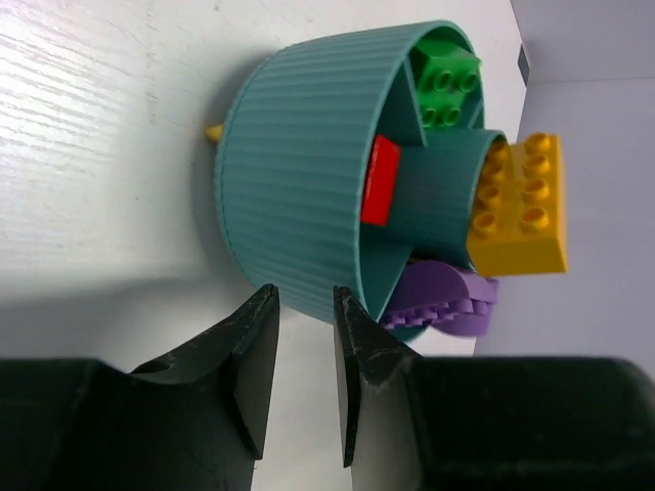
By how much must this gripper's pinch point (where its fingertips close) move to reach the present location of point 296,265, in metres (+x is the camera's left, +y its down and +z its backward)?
(0.004, -0.010, -0.013)

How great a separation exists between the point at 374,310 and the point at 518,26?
639 mm

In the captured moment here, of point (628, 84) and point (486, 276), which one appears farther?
point (628, 84)

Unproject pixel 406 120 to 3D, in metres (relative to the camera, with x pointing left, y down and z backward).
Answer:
(-0.036, -0.054, -0.166)

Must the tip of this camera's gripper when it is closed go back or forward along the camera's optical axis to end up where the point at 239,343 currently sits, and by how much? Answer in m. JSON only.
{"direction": "back", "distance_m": 0.060}

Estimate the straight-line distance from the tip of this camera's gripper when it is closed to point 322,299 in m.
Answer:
0.017

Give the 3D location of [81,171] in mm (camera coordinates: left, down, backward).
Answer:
(90, -29, -150)

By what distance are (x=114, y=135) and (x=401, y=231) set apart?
12.4cm

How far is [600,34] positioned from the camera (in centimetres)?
59.5

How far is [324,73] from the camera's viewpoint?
0.513 ft

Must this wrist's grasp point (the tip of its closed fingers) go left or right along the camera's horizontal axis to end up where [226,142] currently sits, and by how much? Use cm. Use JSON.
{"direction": "left", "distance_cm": 3.6}

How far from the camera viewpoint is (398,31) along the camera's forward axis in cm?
15.5

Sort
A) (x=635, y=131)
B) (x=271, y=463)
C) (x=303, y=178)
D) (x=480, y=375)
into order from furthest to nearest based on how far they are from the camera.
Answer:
(x=635, y=131) → (x=271, y=463) → (x=303, y=178) → (x=480, y=375)

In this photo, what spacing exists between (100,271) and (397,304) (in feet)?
0.411

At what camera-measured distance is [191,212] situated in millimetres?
194

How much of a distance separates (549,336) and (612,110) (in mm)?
427

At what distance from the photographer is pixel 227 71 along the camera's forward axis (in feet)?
0.639

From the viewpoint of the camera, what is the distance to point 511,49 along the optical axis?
60.2cm

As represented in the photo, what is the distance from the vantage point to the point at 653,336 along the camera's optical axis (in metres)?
0.674

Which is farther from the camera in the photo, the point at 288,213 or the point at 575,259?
the point at 575,259

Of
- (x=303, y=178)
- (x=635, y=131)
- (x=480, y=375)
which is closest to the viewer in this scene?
(x=480, y=375)

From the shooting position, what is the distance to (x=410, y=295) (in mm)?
173

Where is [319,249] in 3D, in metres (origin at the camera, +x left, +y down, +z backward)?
(0.000, 0.000, -0.150)

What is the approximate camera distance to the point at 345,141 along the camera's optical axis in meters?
0.138

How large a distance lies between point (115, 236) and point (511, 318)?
79.5cm

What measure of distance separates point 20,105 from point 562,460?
0.167m

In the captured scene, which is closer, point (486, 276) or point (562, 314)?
point (486, 276)
